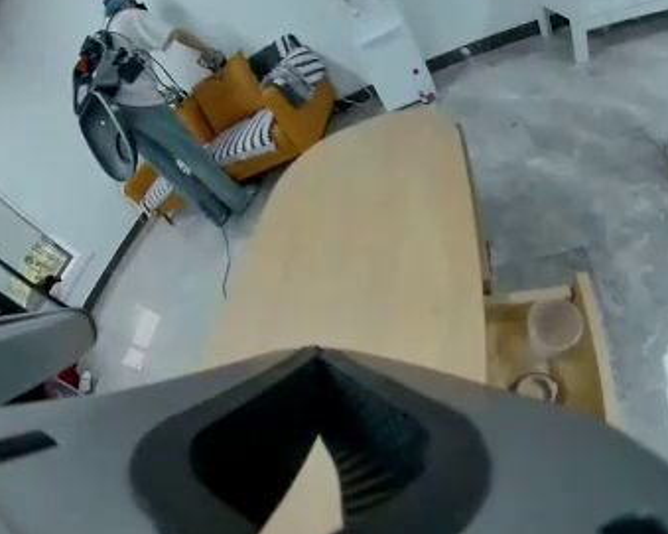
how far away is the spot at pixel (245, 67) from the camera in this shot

1.51 m

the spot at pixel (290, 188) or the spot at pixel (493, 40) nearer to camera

the spot at pixel (290, 188)

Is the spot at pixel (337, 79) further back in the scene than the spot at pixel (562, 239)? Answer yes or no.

yes

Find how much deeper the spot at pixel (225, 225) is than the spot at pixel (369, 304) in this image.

1.38 m

